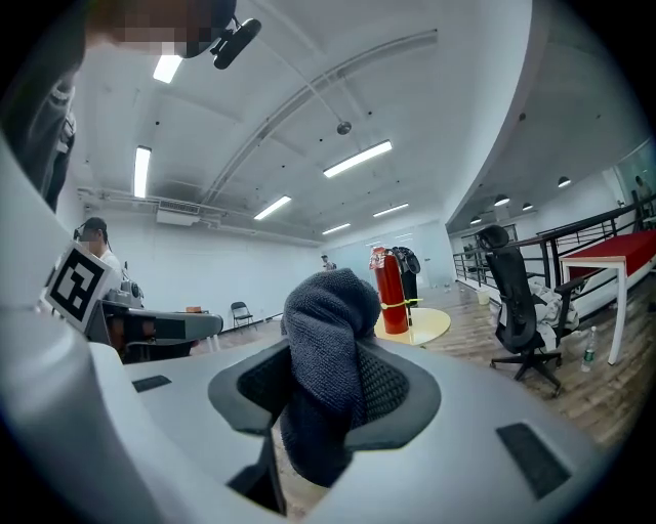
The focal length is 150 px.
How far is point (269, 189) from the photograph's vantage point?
4.00 meters

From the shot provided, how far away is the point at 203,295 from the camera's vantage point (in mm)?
3330

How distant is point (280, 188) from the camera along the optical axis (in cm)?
408.8

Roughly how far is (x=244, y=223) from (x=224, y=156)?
7.357 feet

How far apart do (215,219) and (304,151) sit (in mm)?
2753

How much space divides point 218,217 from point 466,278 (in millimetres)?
7448

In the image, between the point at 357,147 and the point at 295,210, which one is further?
the point at 295,210

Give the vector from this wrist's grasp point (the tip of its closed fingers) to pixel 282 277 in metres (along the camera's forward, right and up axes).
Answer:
(5.520, -1.604, -0.638)

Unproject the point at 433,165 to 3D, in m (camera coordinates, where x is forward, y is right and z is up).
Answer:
(3.758, 3.288, 2.889)

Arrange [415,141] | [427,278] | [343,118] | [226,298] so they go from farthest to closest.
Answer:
[427,278], [226,298], [415,141], [343,118]

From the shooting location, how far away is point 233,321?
149.58 inches

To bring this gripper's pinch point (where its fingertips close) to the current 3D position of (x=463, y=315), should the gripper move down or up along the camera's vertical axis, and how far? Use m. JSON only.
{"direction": "down", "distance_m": 0.887}

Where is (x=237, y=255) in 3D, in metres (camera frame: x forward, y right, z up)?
(4.377, -2.706, 0.122)

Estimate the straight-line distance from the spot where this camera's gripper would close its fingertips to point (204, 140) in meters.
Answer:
3.27

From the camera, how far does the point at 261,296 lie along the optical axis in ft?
15.66

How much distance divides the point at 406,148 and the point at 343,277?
15.125ft

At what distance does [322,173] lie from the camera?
3817mm

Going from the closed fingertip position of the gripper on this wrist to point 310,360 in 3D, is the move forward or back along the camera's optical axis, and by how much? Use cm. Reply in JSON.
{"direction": "back", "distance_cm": 3.0}

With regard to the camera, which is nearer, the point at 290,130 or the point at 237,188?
the point at 290,130

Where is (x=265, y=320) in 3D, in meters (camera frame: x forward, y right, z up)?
(4.606, -1.914, -1.979)

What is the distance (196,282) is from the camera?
3.25m

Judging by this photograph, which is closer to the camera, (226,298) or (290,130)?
(290,130)

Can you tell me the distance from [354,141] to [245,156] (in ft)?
7.36

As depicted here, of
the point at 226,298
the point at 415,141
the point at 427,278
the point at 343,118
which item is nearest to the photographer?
the point at 343,118

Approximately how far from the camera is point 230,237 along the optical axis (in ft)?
14.01

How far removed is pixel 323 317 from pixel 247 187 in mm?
4532

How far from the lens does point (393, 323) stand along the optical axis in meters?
0.76
